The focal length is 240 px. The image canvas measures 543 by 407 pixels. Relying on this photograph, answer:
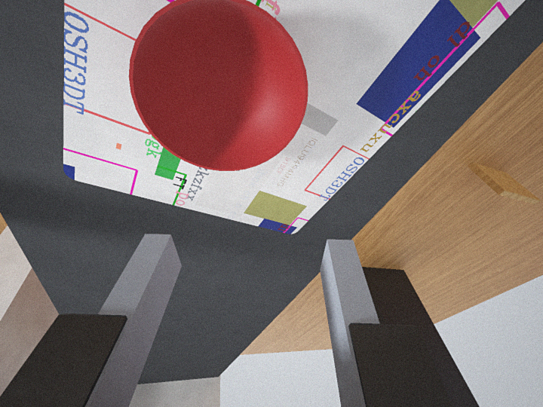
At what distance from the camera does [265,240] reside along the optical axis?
51.0cm

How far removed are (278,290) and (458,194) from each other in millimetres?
1645

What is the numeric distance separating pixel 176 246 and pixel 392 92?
44.6cm

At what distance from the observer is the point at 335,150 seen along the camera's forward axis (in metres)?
0.363

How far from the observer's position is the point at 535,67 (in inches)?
42.85

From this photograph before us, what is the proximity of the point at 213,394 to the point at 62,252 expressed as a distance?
1432 millimetres

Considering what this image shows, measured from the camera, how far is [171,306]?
68.1 centimetres

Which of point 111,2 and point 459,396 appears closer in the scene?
point 111,2

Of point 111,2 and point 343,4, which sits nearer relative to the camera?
point 111,2

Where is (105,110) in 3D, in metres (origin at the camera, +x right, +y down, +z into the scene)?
(-0.190, -0.106, 0.278)

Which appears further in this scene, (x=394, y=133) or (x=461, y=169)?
(x=461, y=169)

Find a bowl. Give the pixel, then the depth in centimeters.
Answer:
(218, 83), 26.9 centimeters

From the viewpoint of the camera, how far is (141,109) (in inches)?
8.99

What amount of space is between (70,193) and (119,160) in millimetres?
105

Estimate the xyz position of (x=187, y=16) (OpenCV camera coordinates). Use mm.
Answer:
(-70, -156, 203)

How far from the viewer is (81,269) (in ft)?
1.632

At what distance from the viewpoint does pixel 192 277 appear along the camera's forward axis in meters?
0.581

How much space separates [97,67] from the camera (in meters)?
0.247
